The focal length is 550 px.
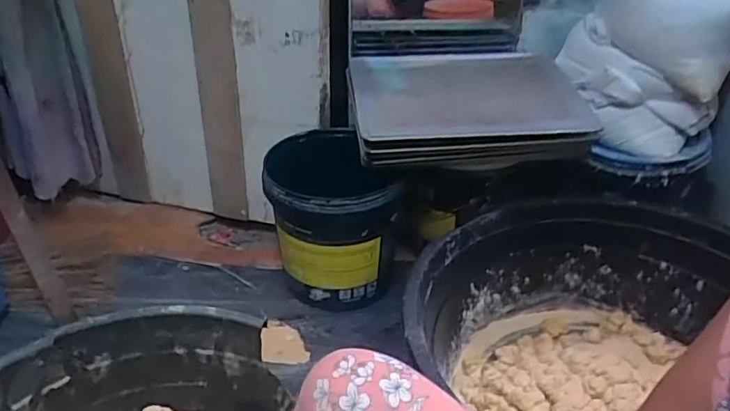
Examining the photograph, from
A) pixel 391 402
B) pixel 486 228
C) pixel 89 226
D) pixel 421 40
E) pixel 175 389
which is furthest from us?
pixel 89 226

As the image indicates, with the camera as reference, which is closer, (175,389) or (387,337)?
(175,389)

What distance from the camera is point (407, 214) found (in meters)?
1.200

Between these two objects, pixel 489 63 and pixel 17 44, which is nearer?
pixel 489 63

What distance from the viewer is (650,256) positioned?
1102mm

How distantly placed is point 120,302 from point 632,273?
111.4 centimetres

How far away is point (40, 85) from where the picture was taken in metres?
1.401

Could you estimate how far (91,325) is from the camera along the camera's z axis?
90.3 cm

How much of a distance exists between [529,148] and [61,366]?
893 mm

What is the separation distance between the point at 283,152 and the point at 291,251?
0.705 feet

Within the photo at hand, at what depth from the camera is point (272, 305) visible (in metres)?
1.283

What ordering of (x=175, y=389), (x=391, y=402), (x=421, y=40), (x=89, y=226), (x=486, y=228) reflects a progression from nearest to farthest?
(x=391, y=402) < (x=175, y=389) < (x=486, y=228) < (x=421, y=40) < (x=89, y=226)

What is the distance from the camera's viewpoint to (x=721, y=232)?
1049mm

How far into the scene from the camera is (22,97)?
1.384 m

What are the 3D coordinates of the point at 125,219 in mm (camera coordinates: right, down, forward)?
(-673, 40, 1541)

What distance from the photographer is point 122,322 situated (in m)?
0.939

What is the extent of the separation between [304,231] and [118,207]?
0.738 metres

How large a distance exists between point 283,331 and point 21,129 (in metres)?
0.878

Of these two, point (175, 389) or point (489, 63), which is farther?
point (489, 63)

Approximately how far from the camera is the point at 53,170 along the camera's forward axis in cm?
149.0

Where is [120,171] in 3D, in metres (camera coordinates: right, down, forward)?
(-0.683, -0.097, 1.537)

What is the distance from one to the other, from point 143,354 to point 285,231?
1.175ft

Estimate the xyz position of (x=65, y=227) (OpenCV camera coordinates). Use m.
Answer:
(-0.808, 0.059, 1.483)
